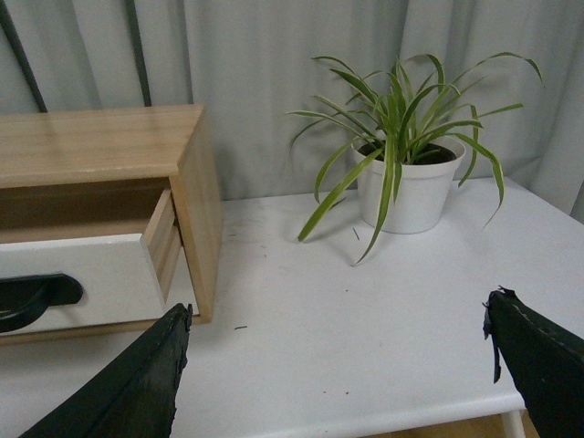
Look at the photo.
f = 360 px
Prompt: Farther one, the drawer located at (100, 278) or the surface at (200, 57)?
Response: The surface at (200, 57).

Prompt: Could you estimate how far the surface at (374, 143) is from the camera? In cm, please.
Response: Roughly 64 cm.

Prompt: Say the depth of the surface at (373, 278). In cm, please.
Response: Roughly 52 cm.

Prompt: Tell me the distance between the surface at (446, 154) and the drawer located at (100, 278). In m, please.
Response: Roughly 0.55 m.

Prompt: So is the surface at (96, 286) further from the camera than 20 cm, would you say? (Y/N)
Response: Y.

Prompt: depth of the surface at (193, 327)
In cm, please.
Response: Roughly 45 cm.

